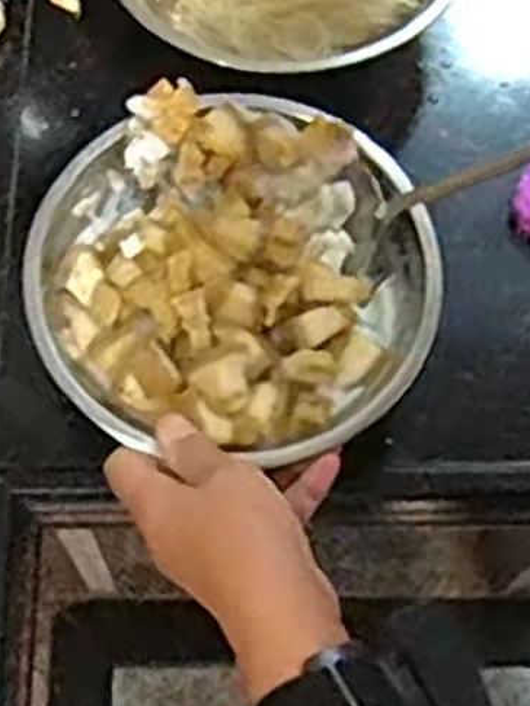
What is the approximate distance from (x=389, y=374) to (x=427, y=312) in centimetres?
3.9

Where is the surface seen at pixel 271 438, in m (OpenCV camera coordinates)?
(0.002, 0.042, 0.572)

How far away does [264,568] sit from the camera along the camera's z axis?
18.72 inches

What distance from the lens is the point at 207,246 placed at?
0.589m

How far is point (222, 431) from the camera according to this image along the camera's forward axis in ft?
1.854

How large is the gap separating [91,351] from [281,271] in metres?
0.110

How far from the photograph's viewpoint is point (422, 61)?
27.59 inches

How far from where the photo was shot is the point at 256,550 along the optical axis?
48.1 cm

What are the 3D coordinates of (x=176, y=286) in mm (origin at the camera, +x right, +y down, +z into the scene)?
(-47, -36, 585)

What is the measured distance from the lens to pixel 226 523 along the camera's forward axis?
19.31 inches

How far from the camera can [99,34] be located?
0.712 m

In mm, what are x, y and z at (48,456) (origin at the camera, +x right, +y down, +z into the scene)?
(-118, 55, 611)

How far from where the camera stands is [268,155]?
23.94 inches

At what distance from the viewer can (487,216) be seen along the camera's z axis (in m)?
0.671
